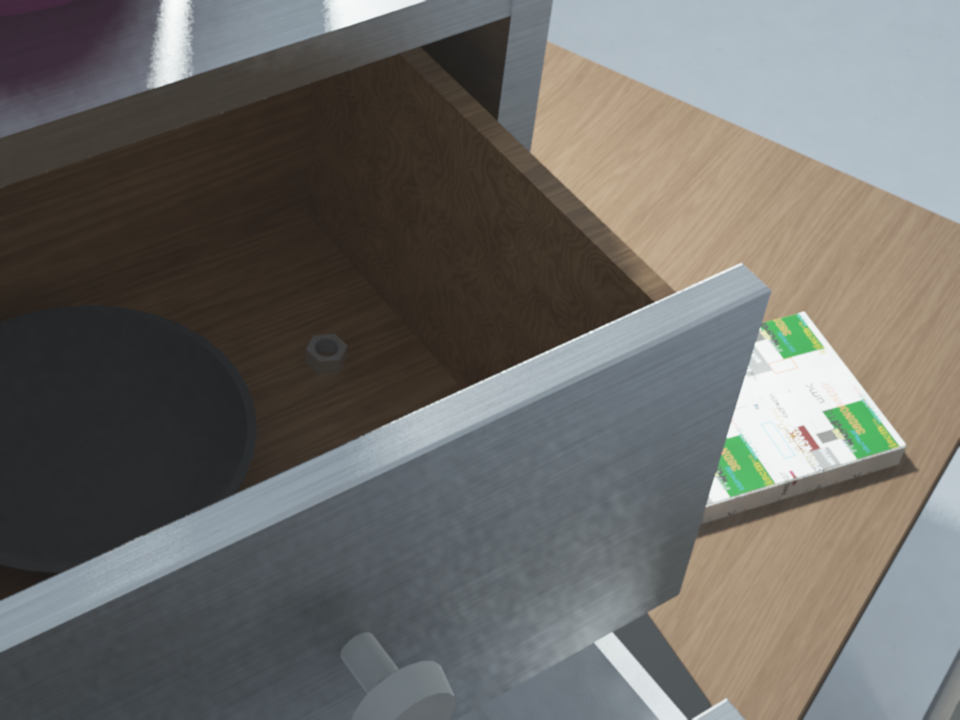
Estimate the distance between the camera and the nut seen at (x=326, y=346). Report lengths in millimetres. Answer in a sentence.
The camera's distance to the nut seen at (x=326, y=346) comes out to 602 mm.
I'm checking: the spot at pixel (x=510, y=659) further than 200 mm from the camera?
yes
How far into the scene is the spot at pixel (x=314, y=61), counting from the camera? Report lengths in millimetres. Answer in a sentence.
The distance between the lens and the spot at pixel (x=314, y=61) is 480 mm.
Which has the lower depth value, the spot at pixel (x=2, y=506) or the spot at pixel (x=681, y=663)? Answer in a sentence.
Looking at the spot at pixel (x=2, y=506) and the spot at pixel (x=681, y=663), the camera sits closer to the spot at pixel (x=2, y=506).
Who's closer to the camera, the spot at pixel (x=398, y=505) or the spot at pixel (x=775, y=434)? Answer in a sentence.
The nearer to the camera, of the spot at pixel (x=398, y=505) and the spot at pixel (x=775, y=434), is the spot at pixel (x=398, y=505).
Quick one: depth of the spot at pixel (x=845, y=443)? Report lengths in millimetres. Answer in a sentence.
The distance between the lens and the spot at pixel (x=845, y=443) is 1238 mm.
Not the pixel distance, the real one: how far is the nut seen at (x=326, y=346) from the spot at pixel (x=2, y=506)? Report lengths in millimetres. Answer in a sentence.
Between the nut seen at (x=326, y=346) and the spot at pixel (x=2, y=506), the distance is 127 mm.
Work out how far the spot at pixel (x=775, y=434) is from the spot at pixel (x=314, y=61). Report lengths in millimetres. Answer in a sentence.
A straight line from the spot at pixel (x=775, y=434) to the spot at pixel (x=314, y=61) would be 814 mm long.
